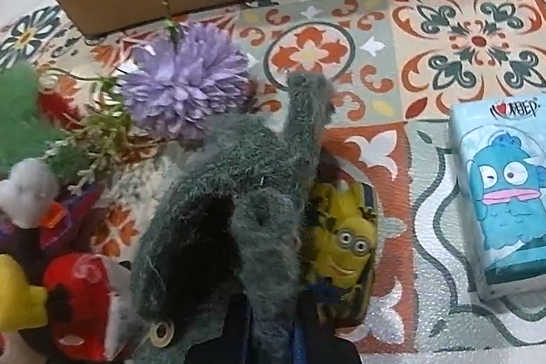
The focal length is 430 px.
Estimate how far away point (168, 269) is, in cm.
12.2
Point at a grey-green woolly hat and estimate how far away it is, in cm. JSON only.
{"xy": [234, 224], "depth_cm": 10.7}
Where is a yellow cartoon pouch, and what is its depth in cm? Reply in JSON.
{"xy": [342, 252], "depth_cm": 13.9}
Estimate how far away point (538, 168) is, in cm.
12.8
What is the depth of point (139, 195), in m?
0.21
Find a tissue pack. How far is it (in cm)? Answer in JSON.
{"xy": [533, 196], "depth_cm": 12.4}
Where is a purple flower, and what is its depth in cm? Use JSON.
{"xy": [186, 92], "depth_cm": 17.4}
